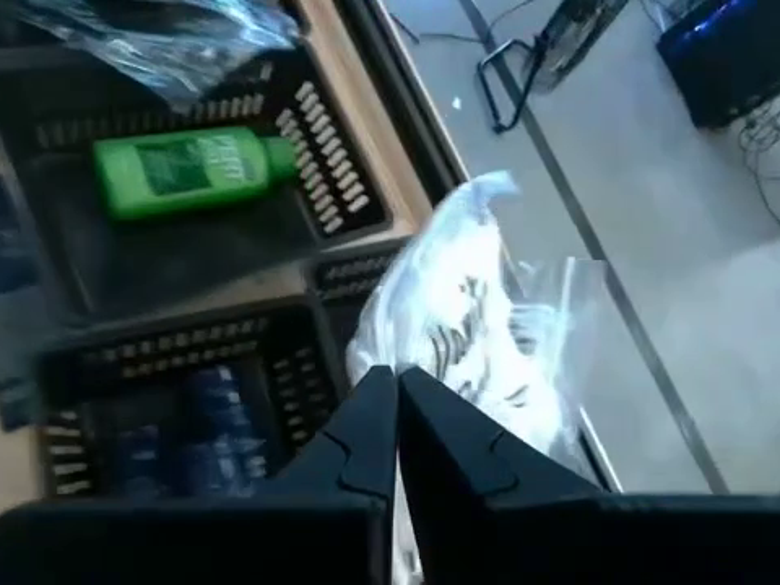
Input: If the small green bottle at x=195, y=169 were shoved to the right across the picture, would it head toward the middle or the edge?
Output: the middle
Input: Suppose a fan blew on the small green bottle at x=195, y=169 from the side that faces the centre of the picture. Which way would it get pushed, right or left?
Output: left
